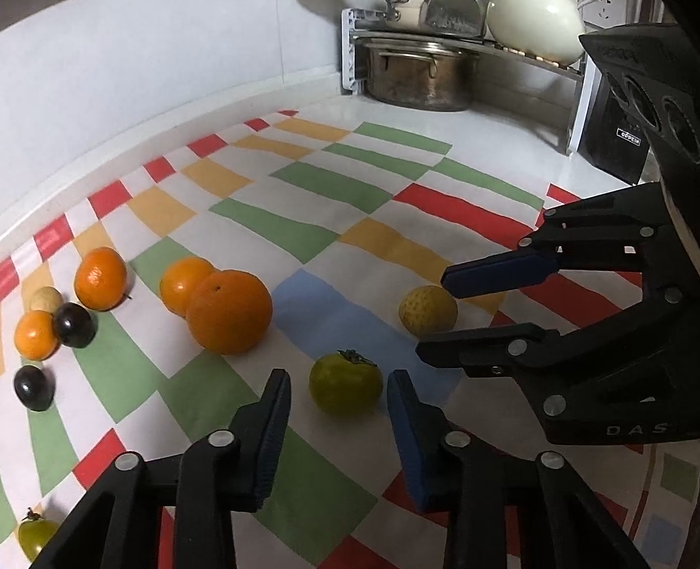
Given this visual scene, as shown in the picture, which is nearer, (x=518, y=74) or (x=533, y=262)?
(x=533, y=262)

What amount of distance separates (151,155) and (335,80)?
1.140 ft

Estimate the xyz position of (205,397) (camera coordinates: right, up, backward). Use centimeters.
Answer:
(-6.6, -5.1, -13.1)

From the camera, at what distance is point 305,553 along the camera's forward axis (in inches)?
3.39

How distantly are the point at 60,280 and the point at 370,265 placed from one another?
0.250 m

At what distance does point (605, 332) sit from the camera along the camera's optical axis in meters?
0.075

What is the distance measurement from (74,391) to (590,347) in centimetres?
23.3

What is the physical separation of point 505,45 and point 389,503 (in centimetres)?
52.8

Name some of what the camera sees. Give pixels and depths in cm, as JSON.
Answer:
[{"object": "dark calyx", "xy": [355, 357], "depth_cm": 12.5}, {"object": "pot rack", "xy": [348, 51], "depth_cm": 44.5}, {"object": "yellow fruit", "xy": [428, 311], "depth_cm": 14.4}, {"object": "checkered cloth", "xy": [322, 191], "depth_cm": 25.7}]

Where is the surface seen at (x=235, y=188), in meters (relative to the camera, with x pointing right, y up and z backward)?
(-0.100, 0.085, -0.266)

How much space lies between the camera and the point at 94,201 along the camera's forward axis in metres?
0.252

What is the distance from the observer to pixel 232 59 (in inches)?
13.11

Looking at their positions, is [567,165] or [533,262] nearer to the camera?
[533,262]

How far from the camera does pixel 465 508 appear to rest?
0.052m

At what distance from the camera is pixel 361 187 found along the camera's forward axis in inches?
10.25

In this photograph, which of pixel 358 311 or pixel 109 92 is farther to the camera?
pixel 109 92

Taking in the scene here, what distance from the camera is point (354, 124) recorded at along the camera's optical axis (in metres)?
0.373

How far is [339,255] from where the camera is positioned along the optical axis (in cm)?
19.9
